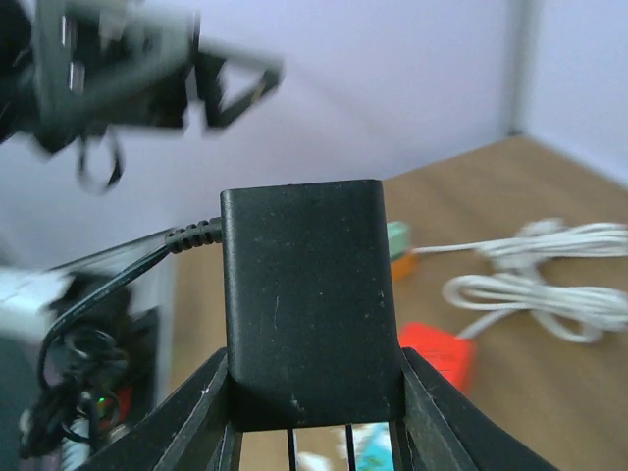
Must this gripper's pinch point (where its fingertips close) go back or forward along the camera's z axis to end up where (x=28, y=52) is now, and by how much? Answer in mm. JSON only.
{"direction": "forward", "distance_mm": 162}

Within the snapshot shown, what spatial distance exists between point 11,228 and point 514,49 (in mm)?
969

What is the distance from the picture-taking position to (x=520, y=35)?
690 millimetres

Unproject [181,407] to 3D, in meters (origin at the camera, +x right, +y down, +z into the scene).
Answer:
(-0.024, 0.031, 0.068)

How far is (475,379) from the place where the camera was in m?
0.395

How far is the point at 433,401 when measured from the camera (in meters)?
0.070

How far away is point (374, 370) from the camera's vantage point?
76 mm

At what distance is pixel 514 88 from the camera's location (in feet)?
2.458

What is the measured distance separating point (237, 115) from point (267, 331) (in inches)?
9.86

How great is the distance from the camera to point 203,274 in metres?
0.633

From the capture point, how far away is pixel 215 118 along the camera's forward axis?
0.301 meters

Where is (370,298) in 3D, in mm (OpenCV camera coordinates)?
(11, 12, 78)

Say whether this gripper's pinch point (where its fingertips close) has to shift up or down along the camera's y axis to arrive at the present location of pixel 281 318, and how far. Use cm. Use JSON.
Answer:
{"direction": "up", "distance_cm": 1.7}

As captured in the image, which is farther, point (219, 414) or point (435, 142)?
point (435, 142)

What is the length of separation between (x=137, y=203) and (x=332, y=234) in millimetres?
705

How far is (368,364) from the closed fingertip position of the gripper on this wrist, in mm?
24

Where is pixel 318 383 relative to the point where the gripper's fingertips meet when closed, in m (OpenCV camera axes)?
(0.000, -0.004, -0.021)

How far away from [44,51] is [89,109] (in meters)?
0.036

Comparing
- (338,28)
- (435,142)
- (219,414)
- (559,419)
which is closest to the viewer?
(219,414)

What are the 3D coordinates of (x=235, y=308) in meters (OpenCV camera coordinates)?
(-0.016, 0.015, 0.078)

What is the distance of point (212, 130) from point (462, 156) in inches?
22.46

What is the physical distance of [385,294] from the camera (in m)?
0.078

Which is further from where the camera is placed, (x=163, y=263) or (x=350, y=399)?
(x=163, y=263)

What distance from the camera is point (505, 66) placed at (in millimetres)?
729

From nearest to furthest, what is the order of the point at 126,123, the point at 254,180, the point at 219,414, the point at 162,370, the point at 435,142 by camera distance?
1. the point at 219,414
2. the point at 126,123
3. the point at 162,370
4. the point at 254,180
5. the point at 435,142

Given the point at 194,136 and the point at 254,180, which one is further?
the point at 254,180

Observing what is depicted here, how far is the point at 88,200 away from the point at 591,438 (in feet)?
2.516
